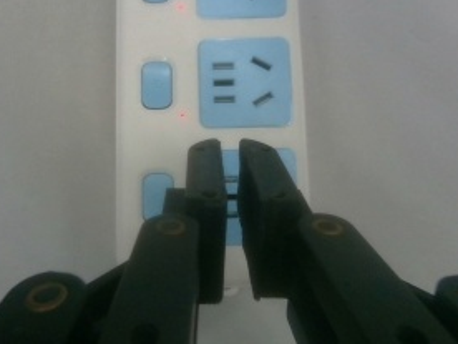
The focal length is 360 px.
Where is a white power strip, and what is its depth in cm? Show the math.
Pixel: (208, 68)
Edges: (116, 103), (302, 103)
Span in the image = 302 - 116 = 186 px
Real span ≈ 6.9 cm
Depth = focal length × real span / span in the image = 360 × 6.9 / 186 = 13.4 cm
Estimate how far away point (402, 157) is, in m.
0.160
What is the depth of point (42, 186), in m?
0.160
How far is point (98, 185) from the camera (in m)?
0.160
